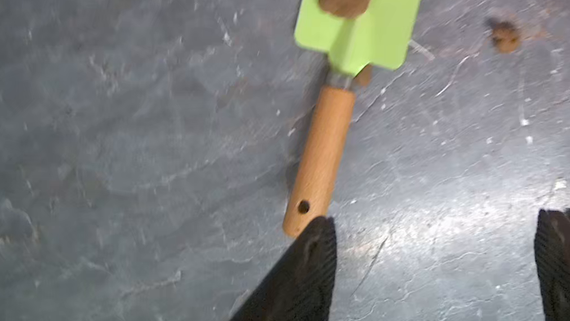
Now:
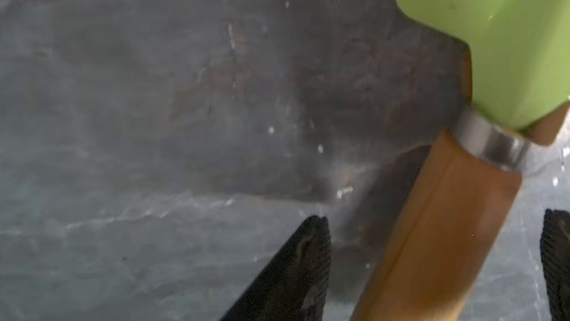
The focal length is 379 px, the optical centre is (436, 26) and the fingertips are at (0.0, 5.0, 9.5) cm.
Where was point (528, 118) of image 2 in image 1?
[354, 71]
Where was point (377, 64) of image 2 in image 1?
[296, 68]
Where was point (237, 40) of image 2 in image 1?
[240, 72]
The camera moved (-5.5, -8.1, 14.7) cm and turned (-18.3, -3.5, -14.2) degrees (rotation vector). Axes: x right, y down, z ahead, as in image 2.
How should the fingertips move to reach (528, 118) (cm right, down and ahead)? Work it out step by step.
Same point in image 1: (354, 71)
Lens distortion: small
Without the rotation = (354, 71) rotated by (18.3, 3.5, 14.2) degrees = (383, -69)
Parallax in y = -69 - 118 = -187 px
Pixels from centre = -69 - 26 = -95 px
Depth = (focal length · move down - pixels from centre · move ahead) / parallax = (379 · (-8.1) - (-95) · 14.7) / (-187) = (-3069.9 - (-1396.5)) / (-187) = -1673.4 / (-187) = 8.9 cm
Right of the camera ≈ 2.2 cm
Down from the camera ≈ 2.0 cm
Offset = (right, down, depth) - fingertips = (2.2, 2.0, 8.9) - (0.0, 5.0, 9.5) = (2.2, -3.0, -0.6) cm
If I closed now, would that point be between the fingertips? no
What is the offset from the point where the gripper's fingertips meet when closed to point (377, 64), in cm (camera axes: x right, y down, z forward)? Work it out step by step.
Same point in image 1: (296, 68)
Lens distortion: small
Without the rotation = (296, 68) rotated by (18.3, 3.5, 14.2) degrees = (327, -86)
Parallax in y = -86 - 64 = -150 px
Pixels from centre = -86 - 26 = -112 px
Depth = (focal length · move down - pixels from centre · move ahead) / parallax = (379 · (-8.1) - (-112) · 14.7) / (-150) = (-3069.9 - (-1646.4)) / (-150) = -1423.5 / (-150) = 9.5 cm
Right of the camera = (x - centre x) · depth / focal length = (377 - 436) · 9.5 / 379 = -1.5 cm
Down from the camera = (y - centre y) · depth / focal length = (64 - 26) · 9.5 / 379 = 1.0 cm
Offset = (right, down, depth) - fingertips = (-1.5, 1.0, 9.5) - (0.0, 5.0, 9.5) = (-1.5, -4.0, 0.0) cm
If I closed now, would that point be between the fingertips? no
